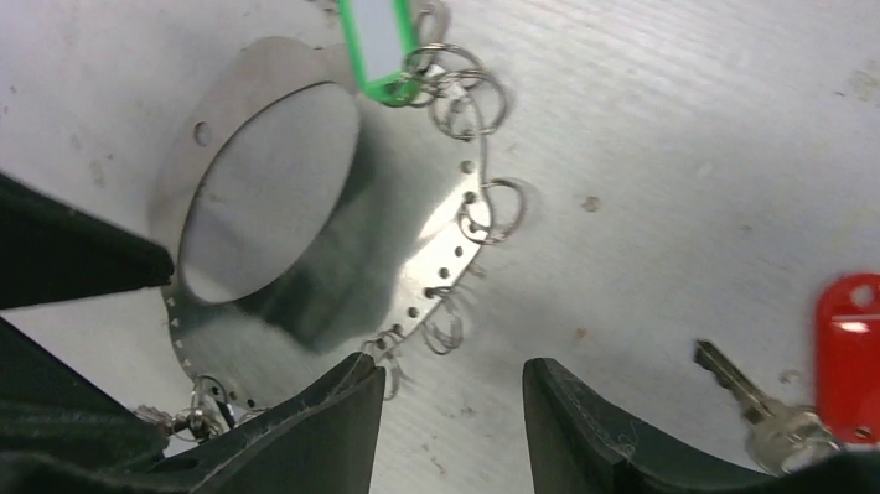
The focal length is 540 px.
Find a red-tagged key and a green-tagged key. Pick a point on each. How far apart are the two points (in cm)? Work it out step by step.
Red-tagged key: pixel (864, 310), depth ≈ 14.5 cm
Green-tagged key: pixel (378, 27), depth ≈ 17.3 cm
Offset across the image ≈ 16.4 cm
Depth offset = 17.3 - 14.5 = 2.8 cm
Distance = √(offset across the image² + depth offset²) = √(16.4² + 2.8²) = 16.6 cm
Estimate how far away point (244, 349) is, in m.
0.230
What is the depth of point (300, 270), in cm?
20.9
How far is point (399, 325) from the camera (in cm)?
19.9
